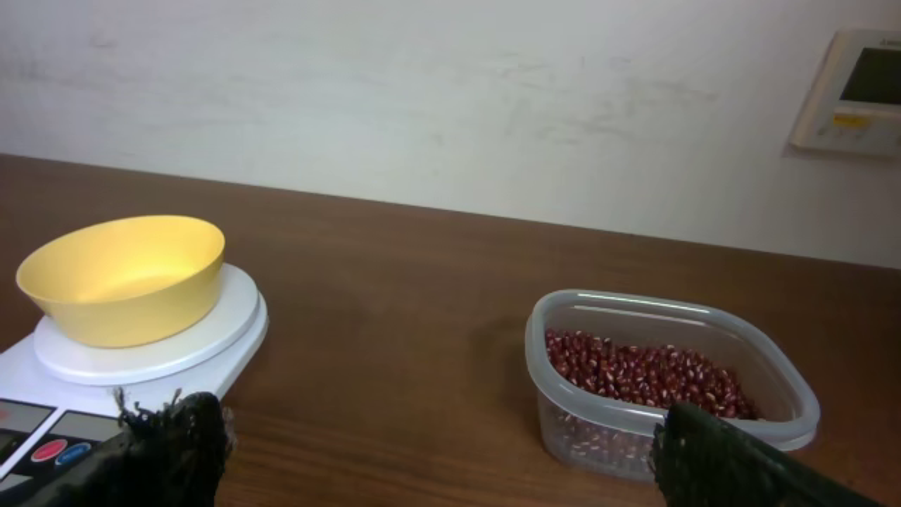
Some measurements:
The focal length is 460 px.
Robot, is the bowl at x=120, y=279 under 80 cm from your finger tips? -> yes
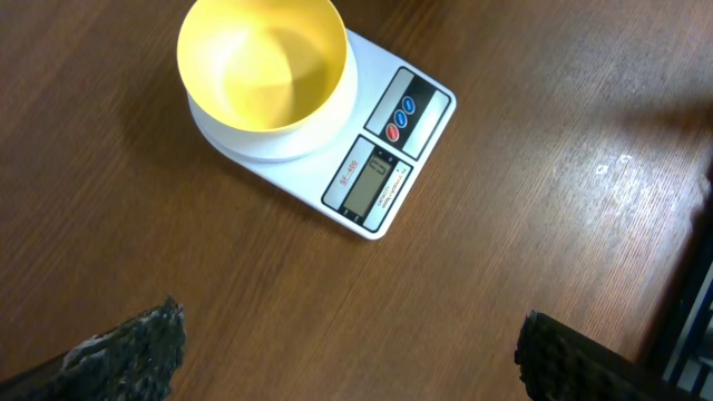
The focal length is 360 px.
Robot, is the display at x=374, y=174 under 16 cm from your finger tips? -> no
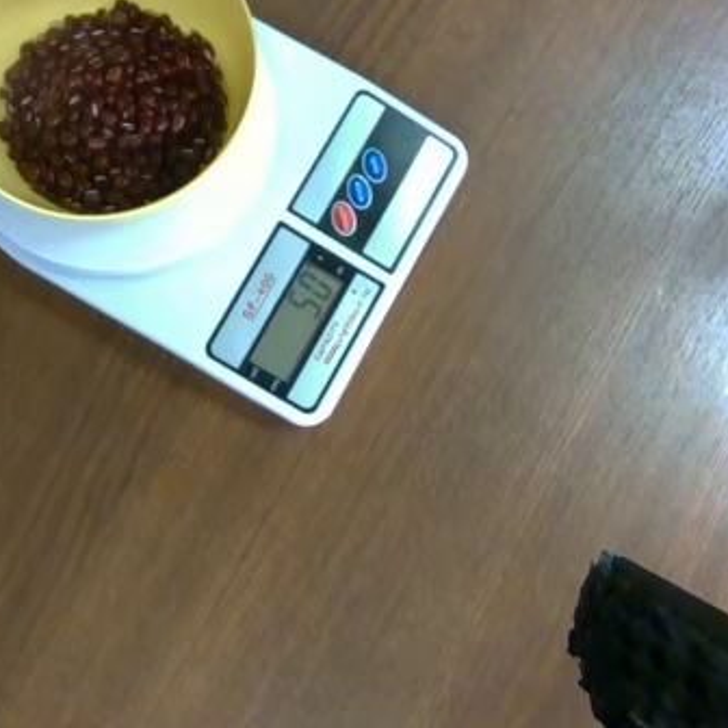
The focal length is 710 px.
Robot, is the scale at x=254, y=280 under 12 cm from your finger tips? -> no
